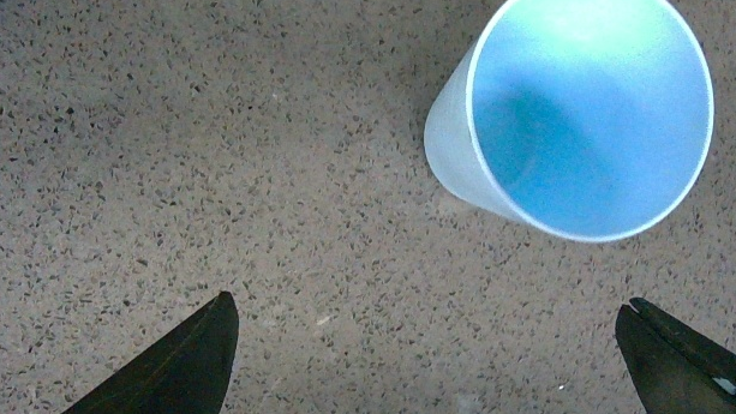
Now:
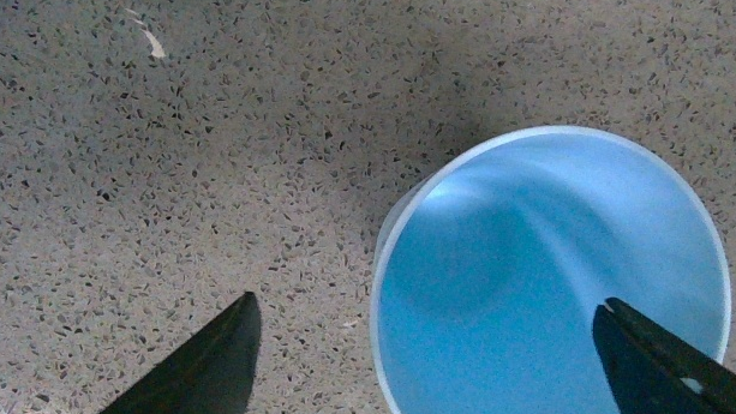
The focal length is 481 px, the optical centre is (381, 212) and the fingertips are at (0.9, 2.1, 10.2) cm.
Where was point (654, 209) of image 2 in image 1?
[650, 53]
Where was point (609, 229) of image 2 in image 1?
[614, 85]
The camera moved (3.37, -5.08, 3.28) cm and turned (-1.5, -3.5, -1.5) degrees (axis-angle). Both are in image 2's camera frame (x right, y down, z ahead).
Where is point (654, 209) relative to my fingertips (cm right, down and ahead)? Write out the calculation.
Same point in image 1: (650, 53)
Lens distortion: small
Corrected for the turn = (650, 53) rotated by (1.5, 3.5, 1.5) degrees = (697, 40)
Disparity in y = 40 - 209 = -169 px
Pixels from centre = 40 - 212 = -172 px
Depth = (focal length · move down - pixels from centre · move ahead) / disparity = (481 · (-5.08) - (-172) · 3.28) / (-169) = (-2443.48 - (-564.16)) / (-169) = -1879.32 / (-169) = 11.1 cm
Right of the camera = (x - centre x) · depth / focal length = (654 - 381) · 11.1 / 481 = 6.3 cm
Down from the camera = (y - centre y) · depth / focal length = (209 - 212) · 11.1 / 481 = -0.1 cm
Offset = (right, down, depth) - fingertips = (6.3, -0.1, 11.1) - (0.9, 2.1, 10.2) = (5.4, -2.2, 0.9) cm
Between the fingers? no
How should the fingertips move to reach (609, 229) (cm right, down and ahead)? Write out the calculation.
Same point in image 1: (614, 85)
Lens distortion: small
Corrected for the turn = (614, 85) rotated by (1.5, 3.5, 1.5) degrees = (657, 74)
Disparity in y = 74 - 229 = -155 px
Pixels from centre = 74 - 212 = -138 px
Depth = (focal length · move down - pixels from centre · move ahead) / disparity = (481 · (-5.08) - (-138) · 3.28) / (-155) = (-2443.48 - (-452.64)) / (-155) = -1990.84 / (-155) = 12.8 cm
Right of the camera = (x - centre x) · depth / focal length = (609 - 381) · 12.8 / 481 = 6.1 cm
Down from the camera = (y - centre y) · depth / focal length = (229 - 212) · 12.8 / 481 = 0.5 cm
Offset = (right, down, depth) - fingertips = (6.1, 0.5, 12.8) - (0.9, 2.1, 10.2) = (5.2, -1.6, 2.6) cm
Between the fingers? no
